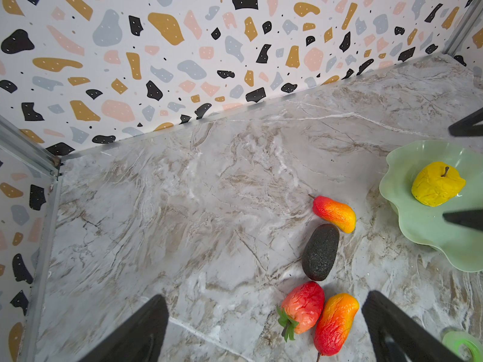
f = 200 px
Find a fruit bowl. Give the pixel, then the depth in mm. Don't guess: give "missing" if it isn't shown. (x=481, y=250), 314 mm
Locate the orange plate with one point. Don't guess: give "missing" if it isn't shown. missing
